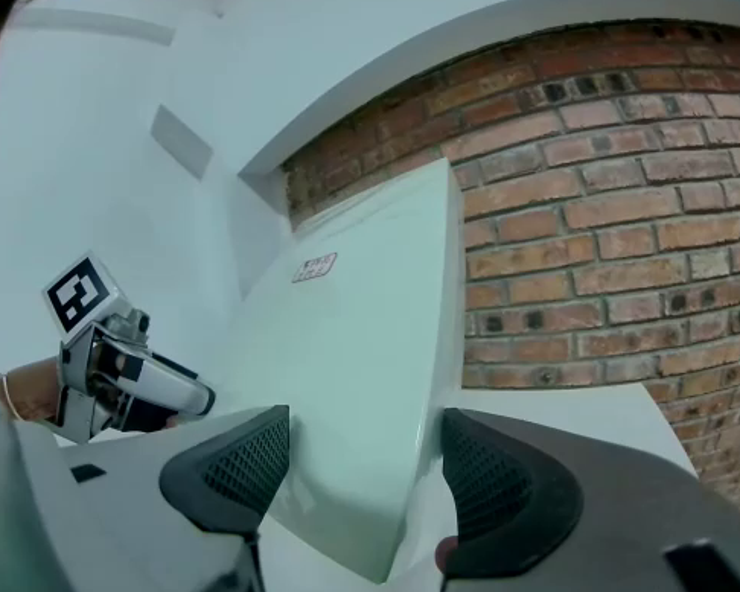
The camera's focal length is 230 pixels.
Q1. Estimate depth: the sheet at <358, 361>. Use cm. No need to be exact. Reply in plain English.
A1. Looking through the camera, the sheet at <358, 361> is about 10 centimeters away.

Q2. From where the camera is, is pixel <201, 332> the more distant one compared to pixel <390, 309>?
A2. yes

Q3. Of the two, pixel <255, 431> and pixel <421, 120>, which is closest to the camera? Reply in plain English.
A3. In the comparison between pixel <255, 431> and pixel <421, 120>, the closer to the camera is pixel <255, 431>.

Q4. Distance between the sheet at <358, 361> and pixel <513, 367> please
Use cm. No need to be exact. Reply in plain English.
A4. The 3D distance between the sheet at <358, 361> and pixel <513, 367> comes to 44 centimeters.

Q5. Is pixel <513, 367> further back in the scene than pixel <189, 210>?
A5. no

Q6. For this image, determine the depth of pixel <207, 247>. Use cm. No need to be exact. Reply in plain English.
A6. The camera is separated from pixel <207, 247> by 56 centimeters.

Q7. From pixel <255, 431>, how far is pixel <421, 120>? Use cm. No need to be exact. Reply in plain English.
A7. The 3D distance between pixel <255, 431> and pixel <421, 120> comes to 56 centimeters.

